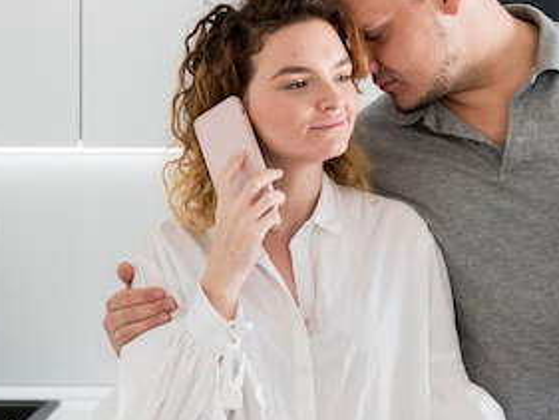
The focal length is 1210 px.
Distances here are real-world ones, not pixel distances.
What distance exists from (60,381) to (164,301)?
162 centimetres

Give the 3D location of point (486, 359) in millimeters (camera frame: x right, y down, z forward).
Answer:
(303, 219, 1769)

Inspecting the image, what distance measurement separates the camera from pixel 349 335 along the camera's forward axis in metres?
1.62

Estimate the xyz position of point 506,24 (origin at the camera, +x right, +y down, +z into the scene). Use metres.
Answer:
(0.35, -0.28, 1.90)

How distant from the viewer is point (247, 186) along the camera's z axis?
1554mm

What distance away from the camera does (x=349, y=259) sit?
1682 mm

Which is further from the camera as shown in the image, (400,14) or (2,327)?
(2,327)

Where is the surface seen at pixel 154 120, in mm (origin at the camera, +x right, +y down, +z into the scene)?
(-284, -202, 2763)

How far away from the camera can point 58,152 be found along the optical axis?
3.10m

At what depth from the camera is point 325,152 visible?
1640mm

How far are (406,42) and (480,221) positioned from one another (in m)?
0.29

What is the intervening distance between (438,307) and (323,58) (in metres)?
0.38

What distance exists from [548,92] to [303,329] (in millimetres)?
538

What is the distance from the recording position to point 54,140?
276 cm

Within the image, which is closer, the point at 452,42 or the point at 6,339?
the point at 452,42

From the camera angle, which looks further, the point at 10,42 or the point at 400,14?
the point at 10,42

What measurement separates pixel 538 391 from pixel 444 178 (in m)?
0.34

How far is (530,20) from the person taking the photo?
1954mm

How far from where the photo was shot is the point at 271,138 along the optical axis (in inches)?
65.7

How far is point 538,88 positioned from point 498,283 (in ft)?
0.99

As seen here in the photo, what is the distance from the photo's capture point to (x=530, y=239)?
5.78ft
